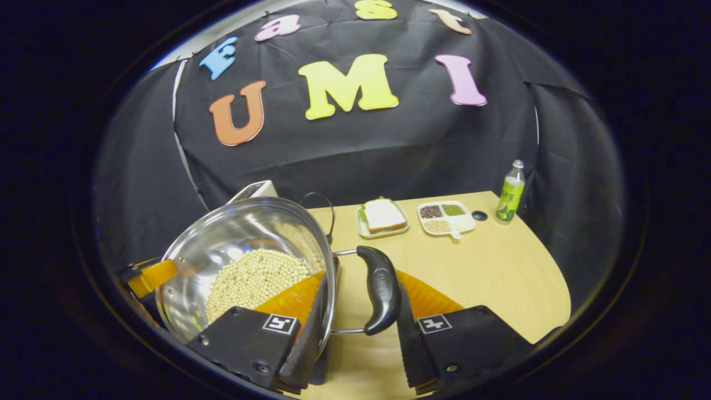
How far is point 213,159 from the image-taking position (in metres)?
0.59

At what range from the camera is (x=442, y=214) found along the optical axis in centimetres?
50.0

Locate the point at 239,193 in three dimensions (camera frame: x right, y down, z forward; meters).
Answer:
(-0.395, -0.040, 0.512)

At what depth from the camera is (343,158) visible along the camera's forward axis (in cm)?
68.6

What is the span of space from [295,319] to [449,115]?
0.78 m

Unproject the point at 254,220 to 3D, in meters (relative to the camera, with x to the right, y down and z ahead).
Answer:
(-0.139, 0.025, 0.214)

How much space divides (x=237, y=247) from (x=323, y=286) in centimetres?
18.3

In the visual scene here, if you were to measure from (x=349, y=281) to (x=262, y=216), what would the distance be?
0.26 metres

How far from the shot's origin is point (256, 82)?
0.47 metres

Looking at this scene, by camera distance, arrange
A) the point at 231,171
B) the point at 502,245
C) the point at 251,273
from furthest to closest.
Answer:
the point at 231,171, the point at 502,245, the point at 251,273

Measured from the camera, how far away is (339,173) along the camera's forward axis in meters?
0.72

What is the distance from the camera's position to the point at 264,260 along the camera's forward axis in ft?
0.64

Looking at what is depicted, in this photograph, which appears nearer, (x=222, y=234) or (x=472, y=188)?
(x=222, y=234)

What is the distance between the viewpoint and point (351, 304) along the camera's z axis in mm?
307

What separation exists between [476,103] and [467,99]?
0.136ft

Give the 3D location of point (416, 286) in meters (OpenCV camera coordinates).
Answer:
(0.041, 0.065, 0.107)

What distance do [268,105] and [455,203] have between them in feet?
2.68

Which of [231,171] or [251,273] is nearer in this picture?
[251,273]

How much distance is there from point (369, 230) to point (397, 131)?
43.8 cm

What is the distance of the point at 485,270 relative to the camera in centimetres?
30.3

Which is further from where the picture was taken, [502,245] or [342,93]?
[342,93]

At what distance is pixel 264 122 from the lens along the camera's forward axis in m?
0.59

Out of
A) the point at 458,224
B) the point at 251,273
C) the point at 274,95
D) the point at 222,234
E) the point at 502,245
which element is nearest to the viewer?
the point at 251,273
